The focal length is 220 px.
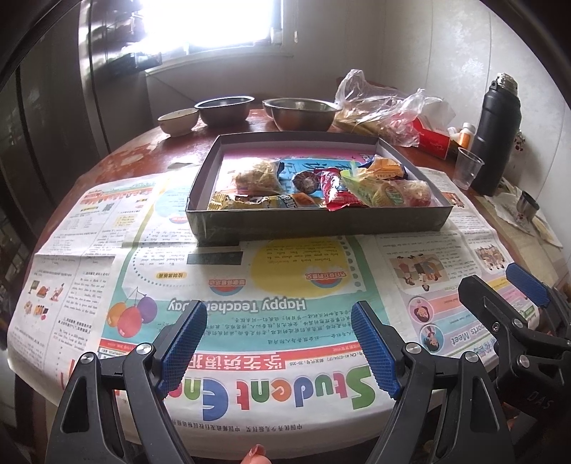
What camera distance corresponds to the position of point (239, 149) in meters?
0.352

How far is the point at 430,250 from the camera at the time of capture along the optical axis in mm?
214

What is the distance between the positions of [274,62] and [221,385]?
1494 millimetres

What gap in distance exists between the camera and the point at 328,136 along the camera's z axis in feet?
1.174

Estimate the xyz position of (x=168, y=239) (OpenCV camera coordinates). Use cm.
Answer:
(-12.1, -0.6, 21.6)

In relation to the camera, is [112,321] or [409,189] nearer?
[112,321]

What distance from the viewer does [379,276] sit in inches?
7.39

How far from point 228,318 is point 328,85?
4.981ft

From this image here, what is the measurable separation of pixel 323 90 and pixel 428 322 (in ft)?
4.895

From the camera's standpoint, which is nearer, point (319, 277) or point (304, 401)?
point (304, 401)

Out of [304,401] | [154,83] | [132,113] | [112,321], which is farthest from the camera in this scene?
[154,83]

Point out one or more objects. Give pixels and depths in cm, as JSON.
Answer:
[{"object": "yellow packet", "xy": [249, 201], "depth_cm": 20.0}, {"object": "red packet", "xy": [335, 190], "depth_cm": 19.9}, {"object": "small ceramic bowl", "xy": [178, 121], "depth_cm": 43.6}, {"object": "shallow grey box", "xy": [314, 218], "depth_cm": 19.9}]

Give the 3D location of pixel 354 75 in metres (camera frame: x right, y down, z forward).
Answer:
(0.158, -0.364, 0.351)

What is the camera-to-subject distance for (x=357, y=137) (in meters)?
0.362

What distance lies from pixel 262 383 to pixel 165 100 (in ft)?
4.983

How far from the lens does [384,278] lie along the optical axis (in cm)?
18.6

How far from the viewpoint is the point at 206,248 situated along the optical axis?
0.206 metres

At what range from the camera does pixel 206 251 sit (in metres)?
0.203
